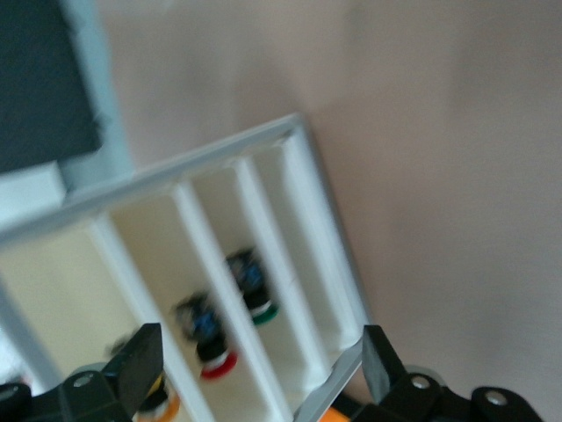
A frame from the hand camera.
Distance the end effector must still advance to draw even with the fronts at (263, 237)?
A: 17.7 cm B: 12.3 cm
A
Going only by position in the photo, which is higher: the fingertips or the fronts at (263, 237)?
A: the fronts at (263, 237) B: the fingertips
A
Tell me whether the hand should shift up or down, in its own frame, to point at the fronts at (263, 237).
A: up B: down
A
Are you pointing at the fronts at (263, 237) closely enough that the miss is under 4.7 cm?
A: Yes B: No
A
